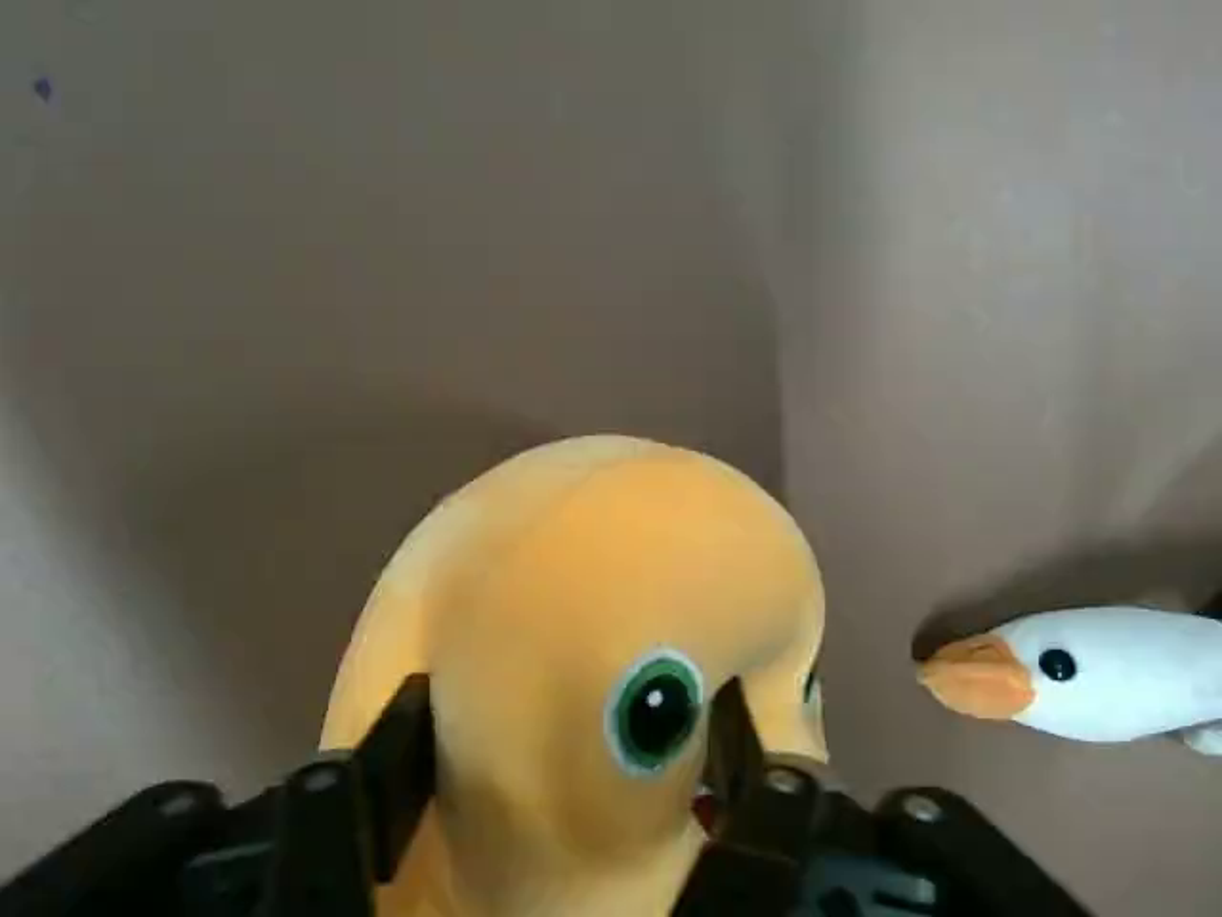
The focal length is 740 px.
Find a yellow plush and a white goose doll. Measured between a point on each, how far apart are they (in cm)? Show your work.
Yellow plush: pixel (579, 597), depth ~ 12.7 cm
White goose doll: pixel (1114, 673), depth ~ 25.4 cm
Gap across the image ~ 18.5 cm
Depth gap = 25.4 - 12.7 = 12.7 cm
Straight-line distance = sqrt(gap across the image**2 + depth gap**2) = sqrt(18.5**2 + 12.7**2) = 22.4 cm
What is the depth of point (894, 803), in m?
0.100
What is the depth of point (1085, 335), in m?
0.250
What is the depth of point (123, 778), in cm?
21.3
